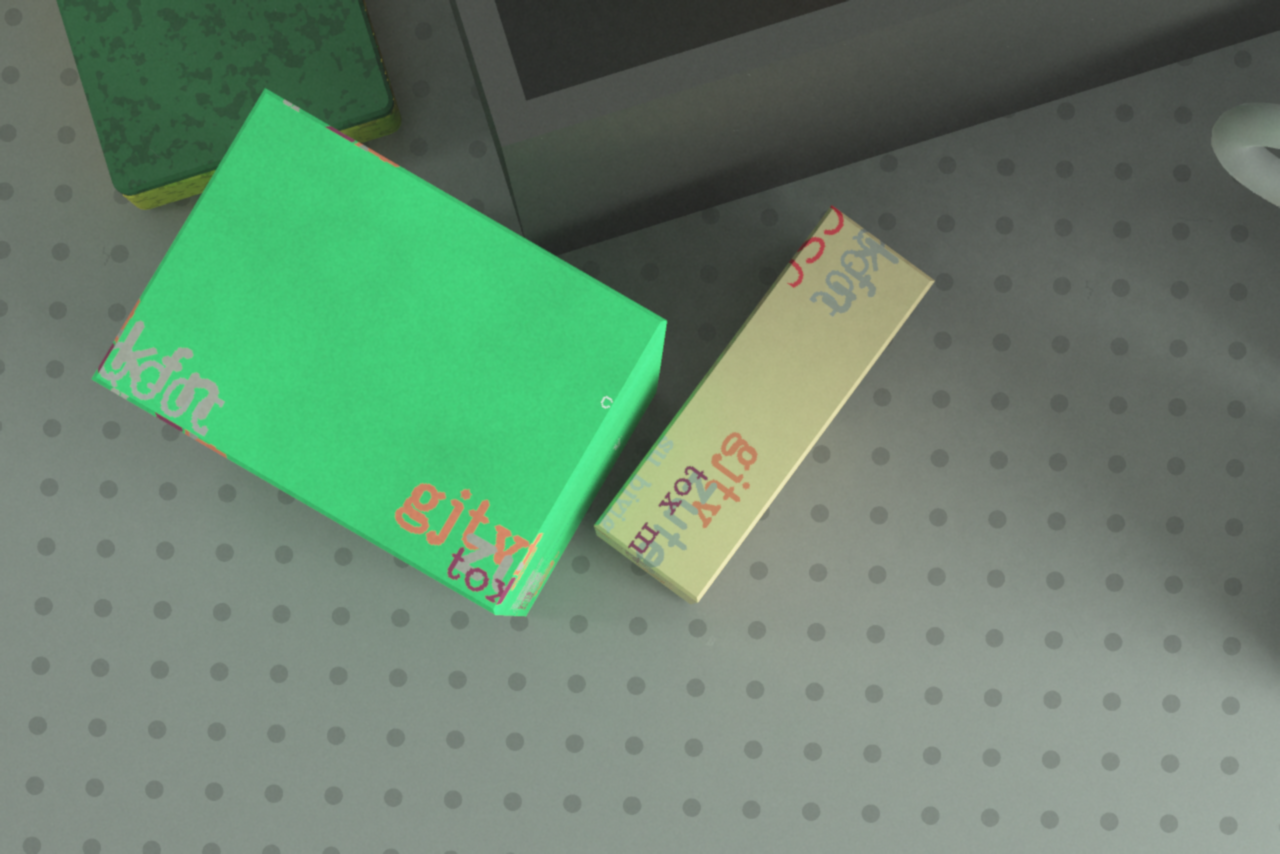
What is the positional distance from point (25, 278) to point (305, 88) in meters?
0.089

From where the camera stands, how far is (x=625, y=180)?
0.605m

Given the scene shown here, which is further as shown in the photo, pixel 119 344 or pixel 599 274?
pixel 599 274

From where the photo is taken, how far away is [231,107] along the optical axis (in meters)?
0.662

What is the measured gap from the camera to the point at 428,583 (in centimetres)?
68.4

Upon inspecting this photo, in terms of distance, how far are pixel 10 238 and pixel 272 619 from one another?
115mm

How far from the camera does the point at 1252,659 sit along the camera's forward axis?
0.684 metres

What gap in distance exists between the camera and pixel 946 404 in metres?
0.688

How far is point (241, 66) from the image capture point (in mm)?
663

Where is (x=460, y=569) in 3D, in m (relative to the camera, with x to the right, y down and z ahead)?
(-0.034, 0.027, 0.519)

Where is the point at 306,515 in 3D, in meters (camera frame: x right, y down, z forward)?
(-0.082, 0.022, 0.685)

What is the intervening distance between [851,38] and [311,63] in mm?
185

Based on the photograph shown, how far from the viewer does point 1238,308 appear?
2.264 feet

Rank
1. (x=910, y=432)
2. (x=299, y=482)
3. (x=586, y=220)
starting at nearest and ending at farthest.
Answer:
(x=299, y=482) → (x=586, y=220) → (x=910, y=432)

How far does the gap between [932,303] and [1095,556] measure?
0.074m

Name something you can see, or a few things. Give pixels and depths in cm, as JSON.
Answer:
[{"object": "box", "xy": [389, 357], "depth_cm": 52.1}]

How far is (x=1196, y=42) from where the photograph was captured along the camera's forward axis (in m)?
0.670
